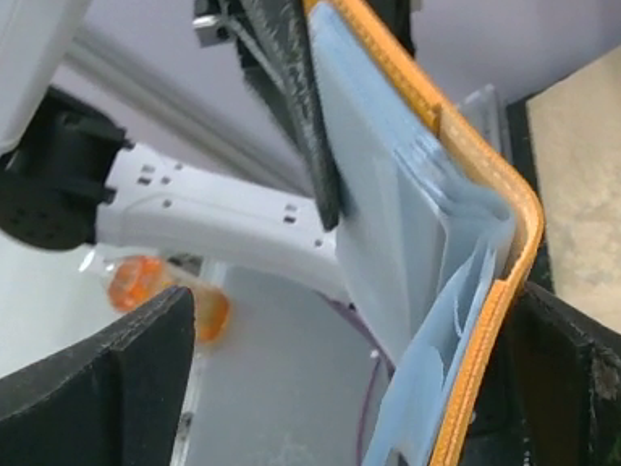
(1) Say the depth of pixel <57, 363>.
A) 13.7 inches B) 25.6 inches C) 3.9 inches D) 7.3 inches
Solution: C
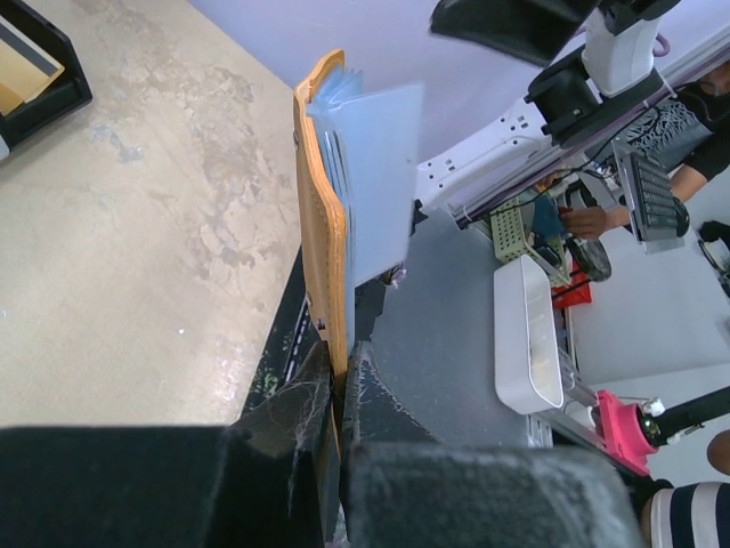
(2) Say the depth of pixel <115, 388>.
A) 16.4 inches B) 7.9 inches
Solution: A
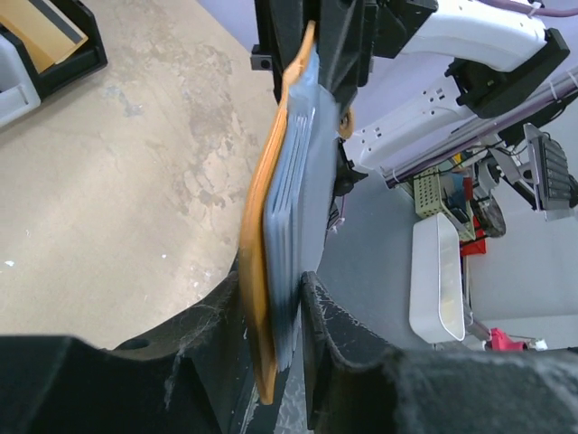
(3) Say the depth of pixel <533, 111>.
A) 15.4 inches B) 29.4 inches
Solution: B
